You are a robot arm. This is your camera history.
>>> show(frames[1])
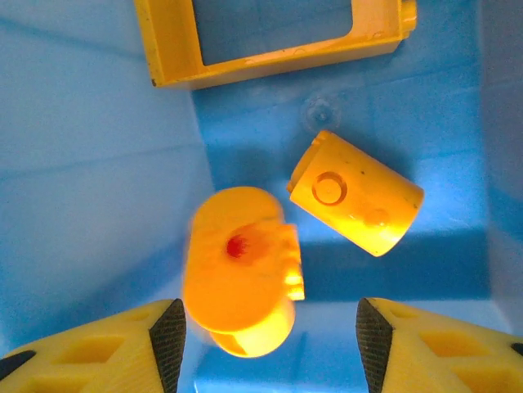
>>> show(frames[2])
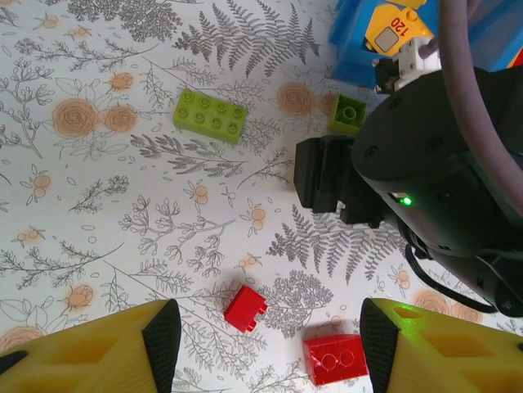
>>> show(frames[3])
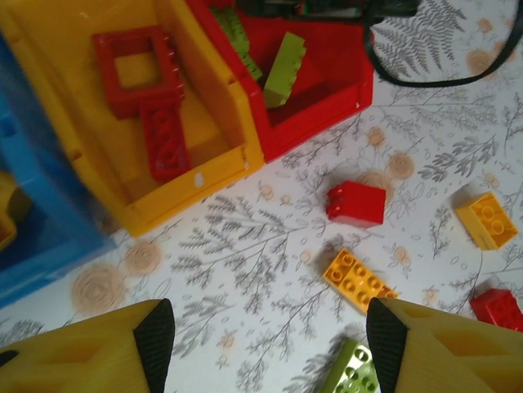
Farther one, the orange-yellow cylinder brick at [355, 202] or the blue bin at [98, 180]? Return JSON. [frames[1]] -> {"value": "orange-yellow cylinder brick"}
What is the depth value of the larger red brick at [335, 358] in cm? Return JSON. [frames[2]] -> {"value_cm": 26.5}
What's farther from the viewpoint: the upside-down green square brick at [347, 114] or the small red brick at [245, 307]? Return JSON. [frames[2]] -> {"value": "upside-down green square brick"}
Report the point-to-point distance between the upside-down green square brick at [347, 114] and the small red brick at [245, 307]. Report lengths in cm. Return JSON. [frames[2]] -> {"value_cm": 21.3}
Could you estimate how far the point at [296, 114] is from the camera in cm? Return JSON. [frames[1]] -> {"value_cm": 14.9}
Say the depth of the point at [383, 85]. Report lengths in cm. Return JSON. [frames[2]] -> {"value_cm": 22.4}
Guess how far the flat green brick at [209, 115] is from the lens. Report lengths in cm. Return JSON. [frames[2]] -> {"value_cm": 29.7}
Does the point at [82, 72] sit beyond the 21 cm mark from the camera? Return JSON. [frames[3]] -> {"value": true}
